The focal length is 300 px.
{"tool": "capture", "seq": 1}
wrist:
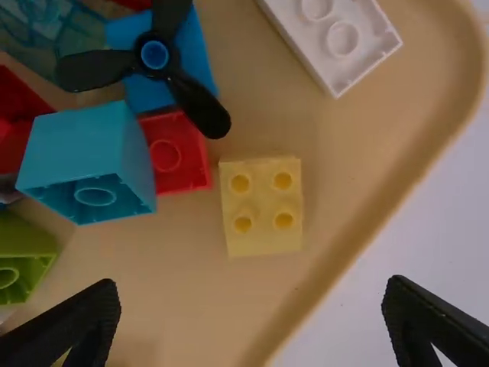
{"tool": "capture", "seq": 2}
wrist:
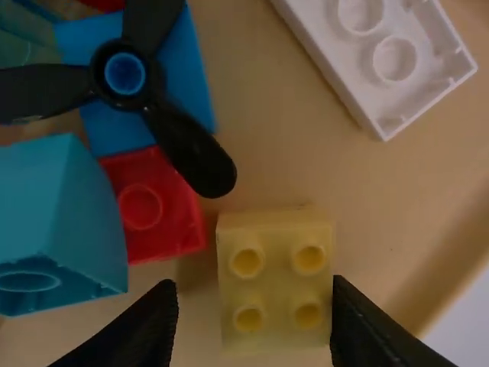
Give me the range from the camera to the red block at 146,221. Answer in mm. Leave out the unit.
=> 87
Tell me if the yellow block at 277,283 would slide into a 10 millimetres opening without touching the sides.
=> no
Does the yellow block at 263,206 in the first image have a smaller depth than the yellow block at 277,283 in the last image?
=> no
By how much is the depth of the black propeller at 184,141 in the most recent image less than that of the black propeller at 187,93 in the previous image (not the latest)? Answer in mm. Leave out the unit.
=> 34
